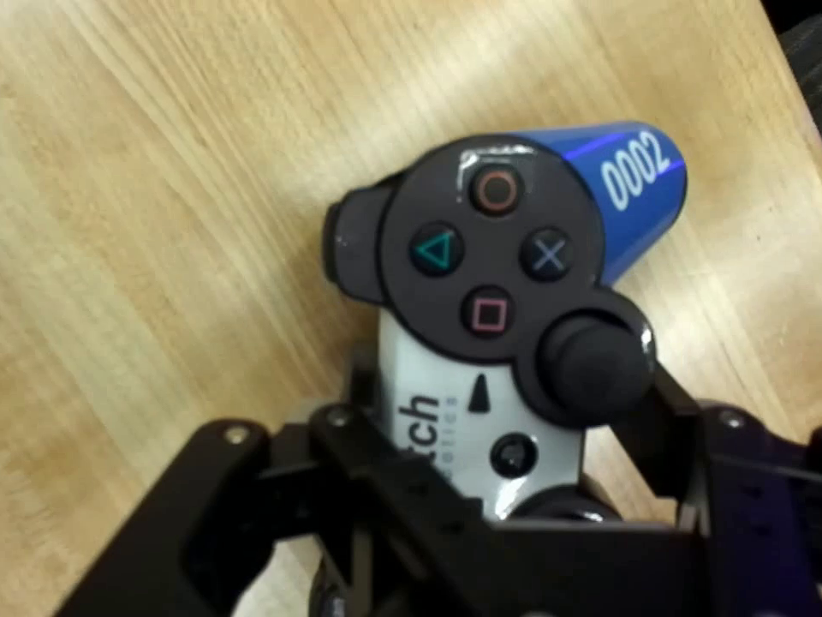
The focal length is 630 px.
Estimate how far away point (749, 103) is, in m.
0.195
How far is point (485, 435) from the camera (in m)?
0.138
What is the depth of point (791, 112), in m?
0.196
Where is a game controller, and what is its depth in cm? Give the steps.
Pixel: (485, 242)
Opposite edges: (477, 135), (582, 449)
Size in the image = √((582 − 477)² + (449 − 135)²) = 331 px
Real size ≈ 7.2 cm
Distance from the camera = focal length × real size ÷ size in the image = 630 × 7.2 ÷ 331 = 13.7 cm
